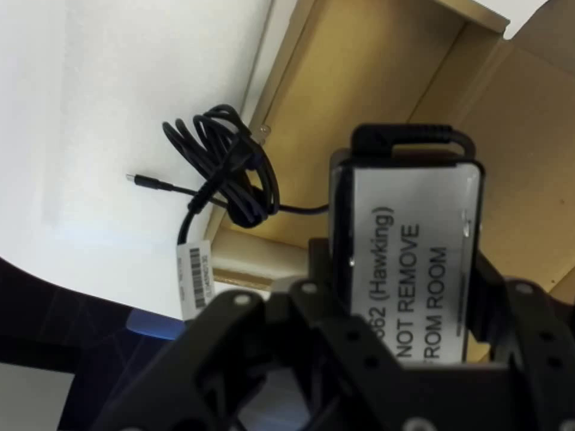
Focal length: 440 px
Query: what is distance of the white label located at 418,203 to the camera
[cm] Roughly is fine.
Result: 14
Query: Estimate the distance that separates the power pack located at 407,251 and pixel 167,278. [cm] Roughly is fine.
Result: 32
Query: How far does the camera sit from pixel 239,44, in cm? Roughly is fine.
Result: 30
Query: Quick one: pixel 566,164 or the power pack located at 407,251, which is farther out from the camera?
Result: pixel 566,164
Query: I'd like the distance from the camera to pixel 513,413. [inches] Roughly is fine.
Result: 3
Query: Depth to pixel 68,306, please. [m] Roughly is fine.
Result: 1.44
